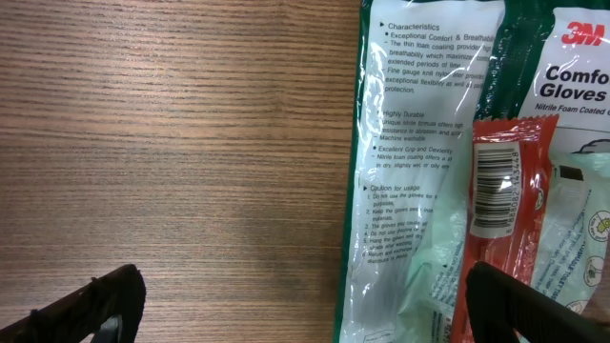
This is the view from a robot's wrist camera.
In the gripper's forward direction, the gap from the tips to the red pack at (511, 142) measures 2.3 centimeters.
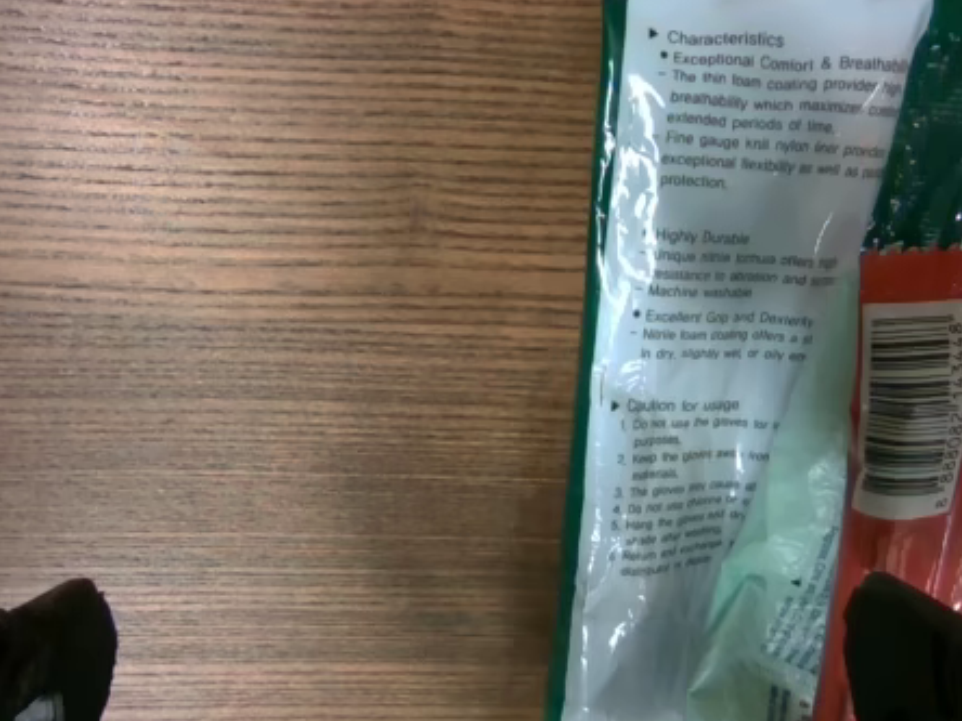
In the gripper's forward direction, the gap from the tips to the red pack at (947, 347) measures 1.9 centimeters.
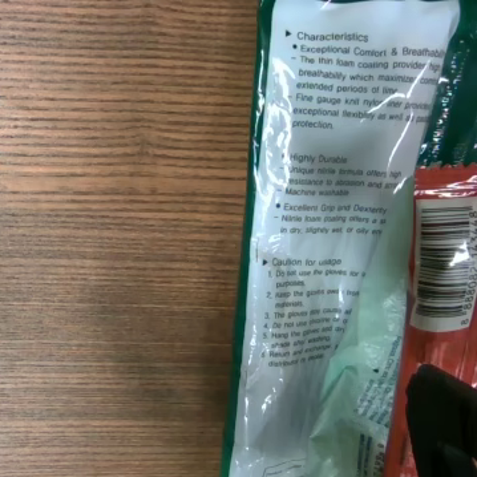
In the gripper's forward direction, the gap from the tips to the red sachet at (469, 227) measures 1.8 centimeters.
